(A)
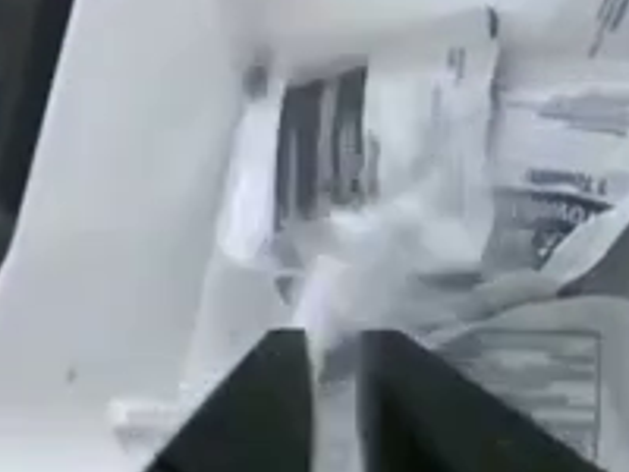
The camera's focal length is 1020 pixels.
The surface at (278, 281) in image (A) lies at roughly 18.4 centimetres from the camera.
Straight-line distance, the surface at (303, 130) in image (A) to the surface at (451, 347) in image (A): 5.5 centimetres.
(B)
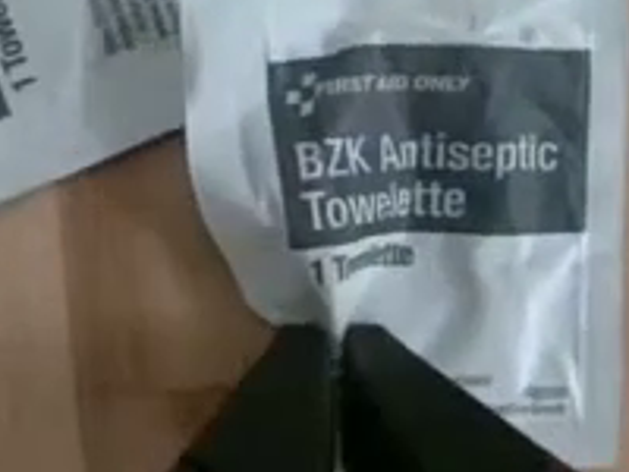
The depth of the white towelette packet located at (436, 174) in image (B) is 8.8 centimetres.
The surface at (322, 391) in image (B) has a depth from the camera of 8.8 centimetres.
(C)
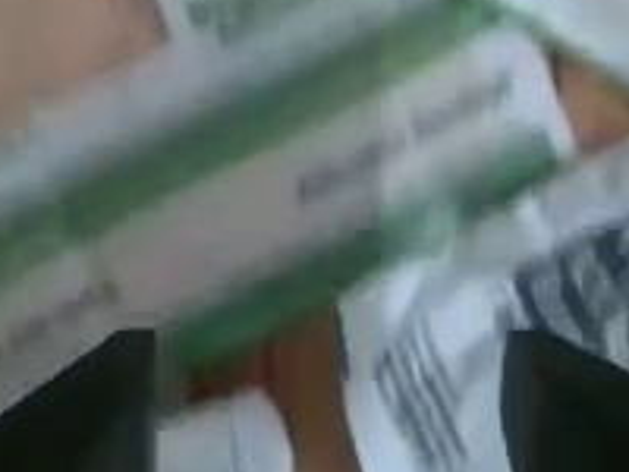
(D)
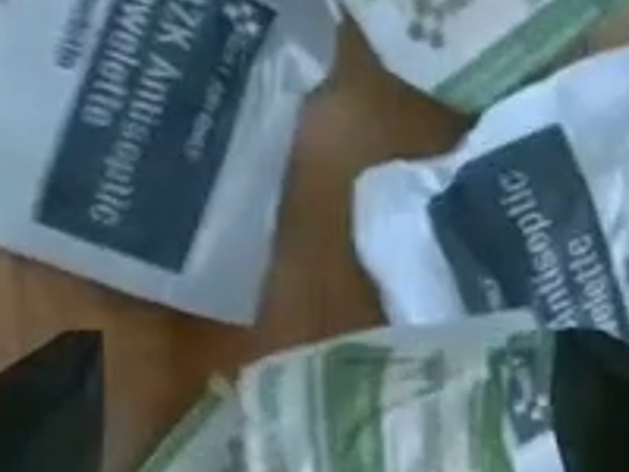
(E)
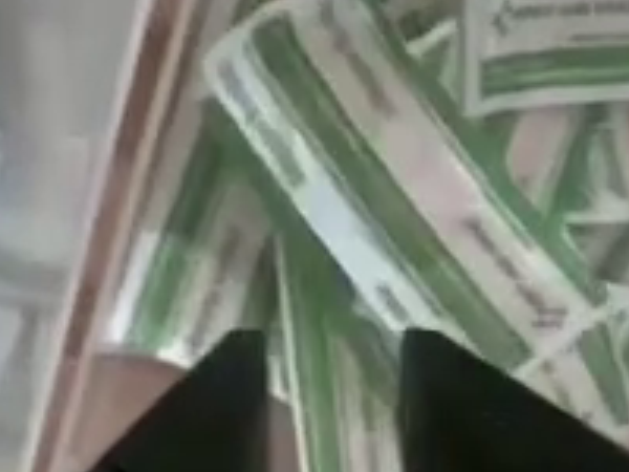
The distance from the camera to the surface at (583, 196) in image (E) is 19.2 centimetres.
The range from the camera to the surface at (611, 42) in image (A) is 17.9 centimetres.
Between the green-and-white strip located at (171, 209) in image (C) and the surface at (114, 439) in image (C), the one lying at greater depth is the green-and-white strip located at (171, 209) in image (C).
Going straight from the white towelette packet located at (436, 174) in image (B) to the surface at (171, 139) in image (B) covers 2.3 centimetres.
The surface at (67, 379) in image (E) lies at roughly 20.7 centimetres from the camera.
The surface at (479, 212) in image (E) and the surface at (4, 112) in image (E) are 8.7 centimetres apart.
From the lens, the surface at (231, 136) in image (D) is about 12.6 centimetres away.
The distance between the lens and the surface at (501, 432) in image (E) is 8.1 centimetres.
